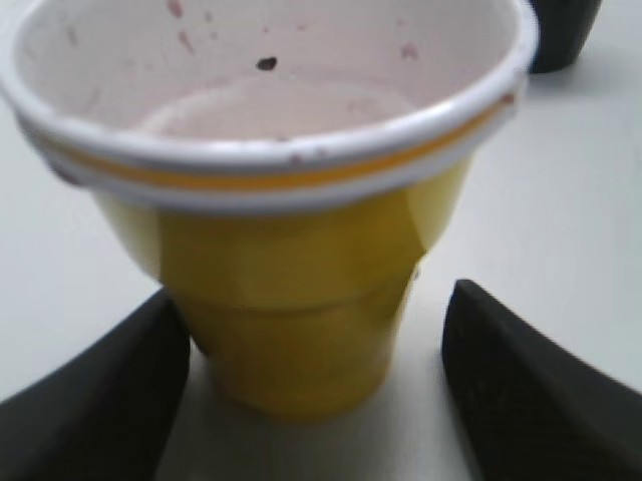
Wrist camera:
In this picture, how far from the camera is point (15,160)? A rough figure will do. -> I'd say 0.19 m.
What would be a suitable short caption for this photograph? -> A yellow cup between dark gripper fingers
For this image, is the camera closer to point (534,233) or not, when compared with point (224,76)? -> No
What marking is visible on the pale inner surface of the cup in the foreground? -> Scattered dark and reddish specks
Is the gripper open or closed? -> Open
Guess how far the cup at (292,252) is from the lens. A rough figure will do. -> 0.07 m, roughly.
